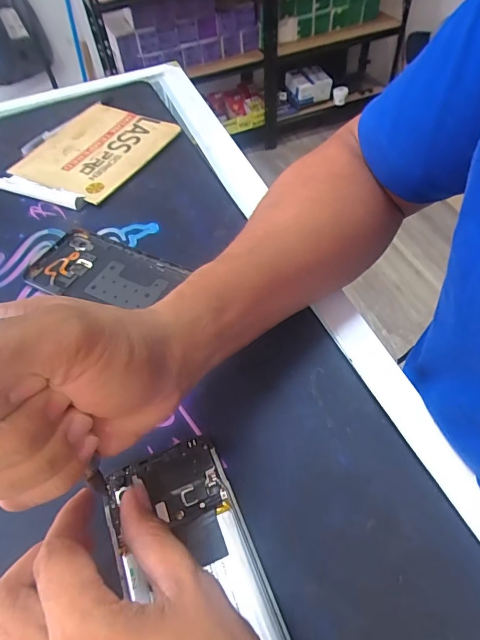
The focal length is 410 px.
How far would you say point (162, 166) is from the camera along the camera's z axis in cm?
46.7

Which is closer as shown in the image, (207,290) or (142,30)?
(207,290)

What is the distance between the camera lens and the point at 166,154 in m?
0.480

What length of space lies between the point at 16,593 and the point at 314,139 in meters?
2.729

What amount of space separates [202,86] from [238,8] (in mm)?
431

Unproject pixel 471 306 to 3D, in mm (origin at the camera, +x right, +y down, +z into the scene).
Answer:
(118, -7, 210)

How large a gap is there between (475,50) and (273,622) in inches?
12.41

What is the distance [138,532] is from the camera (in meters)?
0.191

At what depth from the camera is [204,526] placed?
0.231 metres

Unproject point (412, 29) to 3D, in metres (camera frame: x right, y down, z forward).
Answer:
(0.882, -1.478, 2.129)

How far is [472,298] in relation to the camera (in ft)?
0.687

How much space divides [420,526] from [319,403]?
9.1cm

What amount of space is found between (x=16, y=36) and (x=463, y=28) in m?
2.523

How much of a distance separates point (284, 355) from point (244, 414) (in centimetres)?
5.4

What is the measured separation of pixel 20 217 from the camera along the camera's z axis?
0.426 metres

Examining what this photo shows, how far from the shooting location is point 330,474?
0.823 feet

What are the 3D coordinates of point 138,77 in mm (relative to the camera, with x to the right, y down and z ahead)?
(-155, -368, 628)

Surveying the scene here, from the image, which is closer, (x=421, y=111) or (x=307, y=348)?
(x=421, y=111)

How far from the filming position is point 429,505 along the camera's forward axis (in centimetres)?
23.9

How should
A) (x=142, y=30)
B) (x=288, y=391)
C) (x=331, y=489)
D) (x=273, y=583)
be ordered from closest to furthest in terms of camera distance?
(x=273, y=583)
(x=331, y=489)
(x=288, y=391)
(x=142, y=30)

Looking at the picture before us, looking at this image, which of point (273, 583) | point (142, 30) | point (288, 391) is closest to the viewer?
point (273, 583)

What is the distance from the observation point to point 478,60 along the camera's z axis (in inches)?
8.66

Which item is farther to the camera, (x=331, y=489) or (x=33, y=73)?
(x=33, y=73)
